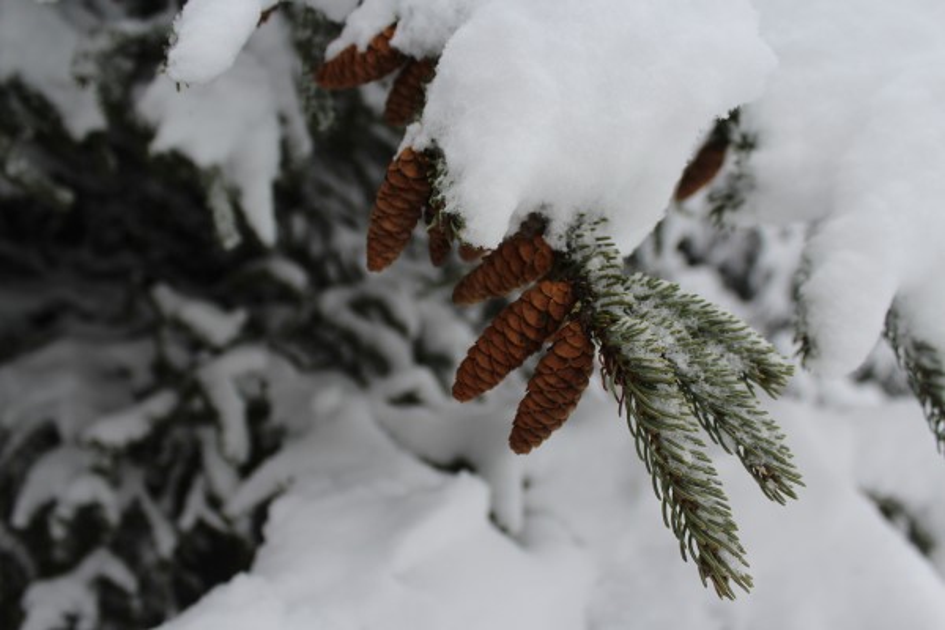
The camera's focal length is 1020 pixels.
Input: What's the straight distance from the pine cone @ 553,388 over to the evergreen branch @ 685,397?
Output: 4.9 cm.
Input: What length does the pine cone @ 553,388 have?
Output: 4.8 cm.
